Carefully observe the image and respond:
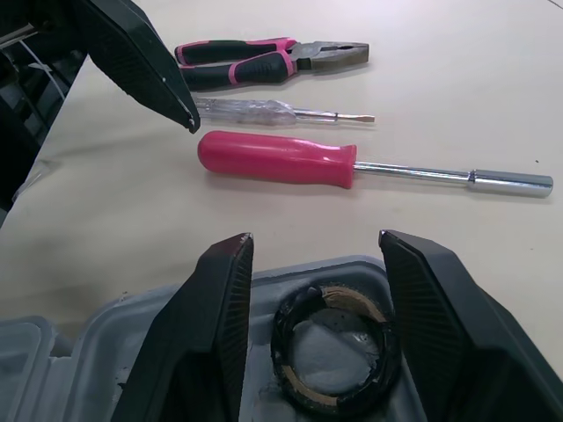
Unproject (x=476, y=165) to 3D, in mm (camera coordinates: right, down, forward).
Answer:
(103, -25, 184)

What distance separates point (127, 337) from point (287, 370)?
67mm

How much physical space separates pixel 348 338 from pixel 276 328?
0.03m

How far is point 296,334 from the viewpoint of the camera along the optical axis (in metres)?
0.13

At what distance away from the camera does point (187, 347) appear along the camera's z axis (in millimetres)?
57

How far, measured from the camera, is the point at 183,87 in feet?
0.41

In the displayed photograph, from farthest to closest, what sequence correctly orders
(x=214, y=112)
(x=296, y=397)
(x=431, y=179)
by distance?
(x=214, y=112) → (x=431, y=179) → (x=296, y=397)

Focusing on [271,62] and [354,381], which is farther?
[271,62]

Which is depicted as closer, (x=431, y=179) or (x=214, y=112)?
(x=431, y=179)

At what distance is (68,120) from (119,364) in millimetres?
224

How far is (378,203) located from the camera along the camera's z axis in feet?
0.58

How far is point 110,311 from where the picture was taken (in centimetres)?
13.1

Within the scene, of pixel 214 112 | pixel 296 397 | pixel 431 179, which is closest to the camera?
pixel 296 397

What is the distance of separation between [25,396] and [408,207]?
6.80 inches

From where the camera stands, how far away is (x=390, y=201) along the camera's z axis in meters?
0.18

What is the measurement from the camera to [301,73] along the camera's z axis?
10.26 inches

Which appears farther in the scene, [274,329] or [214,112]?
[214,112]

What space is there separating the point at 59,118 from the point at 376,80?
0.830 feet

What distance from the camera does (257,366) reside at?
130 millimetres

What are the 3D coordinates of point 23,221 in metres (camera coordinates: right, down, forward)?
(-0.161, 0.006, 0.208)

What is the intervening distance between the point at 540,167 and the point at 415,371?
0.16 meters

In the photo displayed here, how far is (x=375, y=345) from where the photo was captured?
12.4 cm

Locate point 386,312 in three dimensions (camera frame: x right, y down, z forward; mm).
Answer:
(37, 36, 124)
